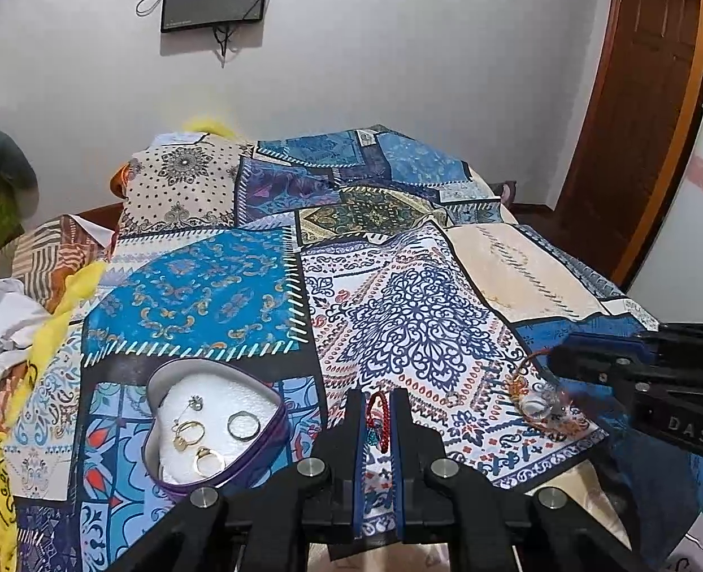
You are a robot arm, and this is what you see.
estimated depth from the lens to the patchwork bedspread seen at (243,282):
341 mm.
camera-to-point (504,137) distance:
1713 mm.
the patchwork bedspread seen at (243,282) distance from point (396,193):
349 mm.
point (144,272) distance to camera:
324 mm.
